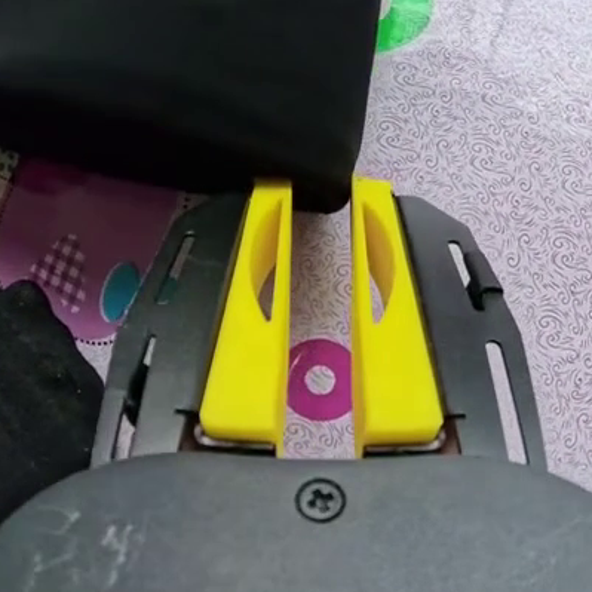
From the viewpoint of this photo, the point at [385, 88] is 18 inches away.
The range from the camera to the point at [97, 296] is 20 inches.
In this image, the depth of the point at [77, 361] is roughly 18 inches.
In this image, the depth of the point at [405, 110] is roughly 18 inches.
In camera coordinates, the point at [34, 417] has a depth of 16 inches.
